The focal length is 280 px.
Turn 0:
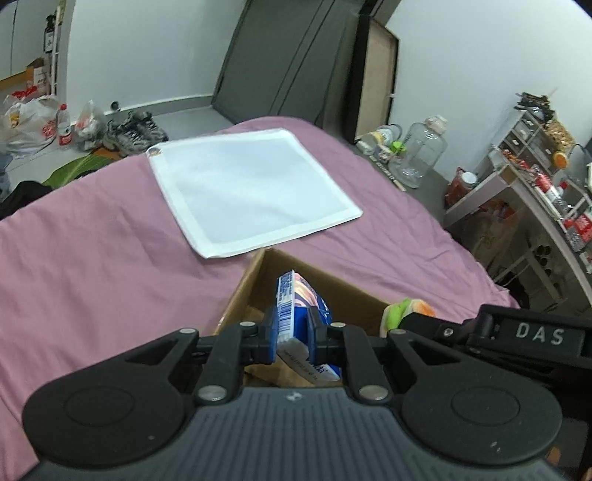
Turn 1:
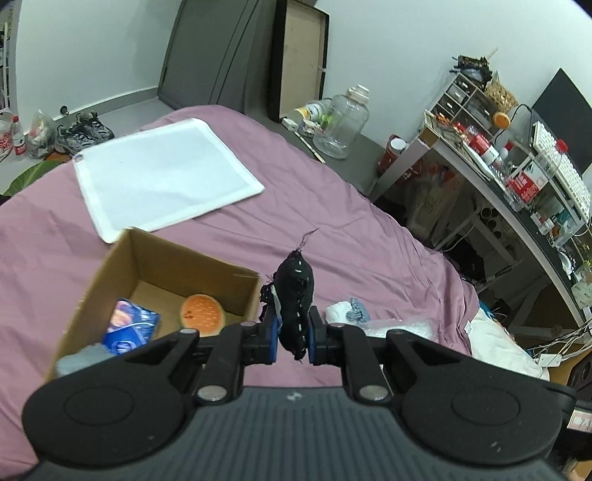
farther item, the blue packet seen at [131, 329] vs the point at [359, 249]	The point at [359, 249].
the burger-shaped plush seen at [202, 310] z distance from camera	287 millimetres.
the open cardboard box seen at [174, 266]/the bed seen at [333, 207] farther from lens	The bed.
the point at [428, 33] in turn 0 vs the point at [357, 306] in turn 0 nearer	The point at [357, 306] in turn 0.
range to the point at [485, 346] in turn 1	504 millimetres.
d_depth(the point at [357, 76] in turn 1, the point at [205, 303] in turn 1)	619 millimetres.
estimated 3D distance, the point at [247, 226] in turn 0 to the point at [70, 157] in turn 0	1078 millimetres.
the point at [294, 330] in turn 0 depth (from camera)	130 millimetres.
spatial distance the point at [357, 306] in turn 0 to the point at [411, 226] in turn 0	348 millimetres.
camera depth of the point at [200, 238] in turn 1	384 millimetres.
